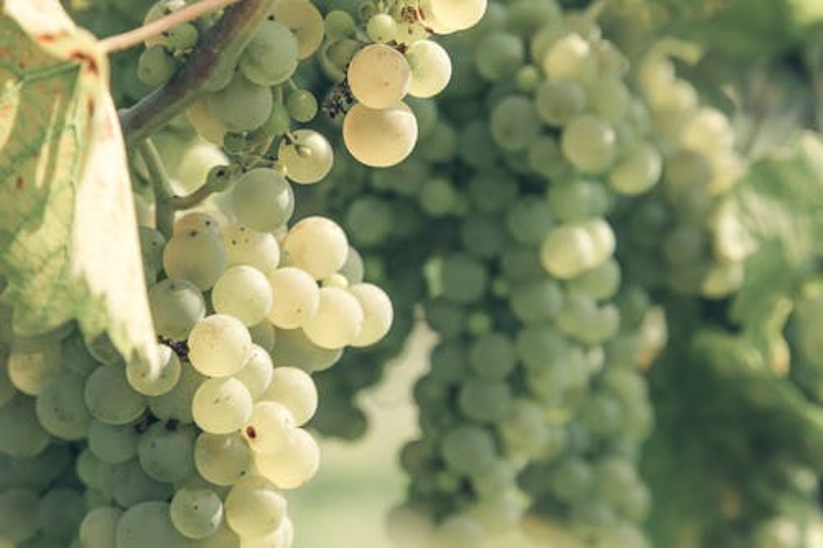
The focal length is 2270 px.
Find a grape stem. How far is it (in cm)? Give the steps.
Pixel: (158, 188)
Opposite edges: (147, 139), (170, 236)
Span in the image = sqrt((170 - 147)**2 + (236 - 139)**2) = 100 px
Physical span ~ 2.0 cm
Distance from the camera = focal length * physical span / span in the image = 2270 * 2.0 / 100 = 45.4 cm
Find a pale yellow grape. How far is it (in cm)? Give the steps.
Pixel: (379, 134)
Opposite edges: (343, 134), (415, 134)
Span in the image = 415 - 343 = 72 px
Physical span ~ 1.4 cm
Distance from the camera = focal length * physical span / span in the image = 2270 * 1.4 / 72 = 44.1 cm
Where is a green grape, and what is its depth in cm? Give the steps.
Pixel: (63, 407)
Opposite edges: (63, 372), (66, 438)
Span in the image = sqrt((66 - 63)**2 + (438 - 372)**2) = 66 px
Physical span ~ 1.3 cm
Distance from the camera = focal length * physical span / span in the image = 2270 * 1.3 / 66 = 44.7 cm
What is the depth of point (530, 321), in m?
0.599
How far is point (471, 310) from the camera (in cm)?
60.6
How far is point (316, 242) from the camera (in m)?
0.467
